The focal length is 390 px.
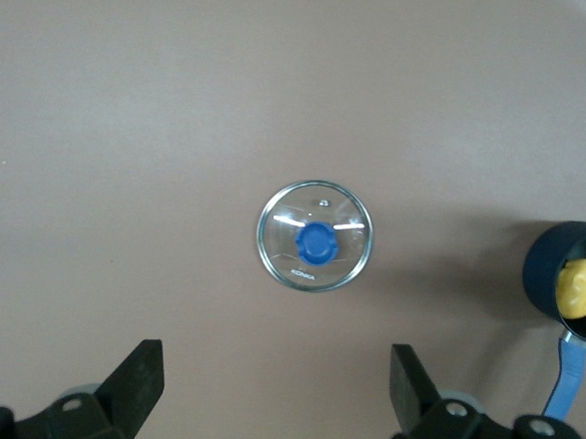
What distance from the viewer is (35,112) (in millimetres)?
563

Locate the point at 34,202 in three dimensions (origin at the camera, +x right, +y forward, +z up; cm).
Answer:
(-38.5, 58.0, 2.6)

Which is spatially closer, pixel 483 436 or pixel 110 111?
pixel 483 436

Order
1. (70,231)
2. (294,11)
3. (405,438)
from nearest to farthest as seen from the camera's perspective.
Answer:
(405,438)
(294,11)
(70,231)

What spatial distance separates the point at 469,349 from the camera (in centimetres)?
61.7

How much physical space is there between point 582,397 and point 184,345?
2.166 feet

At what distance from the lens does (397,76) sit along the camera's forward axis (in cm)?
56.1

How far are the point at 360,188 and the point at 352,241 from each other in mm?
83

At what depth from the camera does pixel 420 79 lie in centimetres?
56.2

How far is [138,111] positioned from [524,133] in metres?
0.576

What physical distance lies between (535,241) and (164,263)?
0.576 metres

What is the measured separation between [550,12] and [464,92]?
167mm

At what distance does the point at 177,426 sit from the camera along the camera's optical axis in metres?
0.629

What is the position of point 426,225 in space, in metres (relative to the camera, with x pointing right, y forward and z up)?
(0.206, 0.591, -0.010)

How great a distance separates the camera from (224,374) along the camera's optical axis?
0.618 m

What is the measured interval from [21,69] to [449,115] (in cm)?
62.3

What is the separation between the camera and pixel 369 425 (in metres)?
0.632

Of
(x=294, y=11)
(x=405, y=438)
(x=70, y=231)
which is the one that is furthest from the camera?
(x=70, y=231)

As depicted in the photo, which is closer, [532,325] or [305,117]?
[305,117]

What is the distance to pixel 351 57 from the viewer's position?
55.7 centimetres

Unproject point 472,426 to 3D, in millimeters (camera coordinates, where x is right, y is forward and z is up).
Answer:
(46, 97, -53)

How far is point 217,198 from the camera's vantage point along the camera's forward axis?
0.581 m

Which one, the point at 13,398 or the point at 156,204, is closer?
the point at 156,204
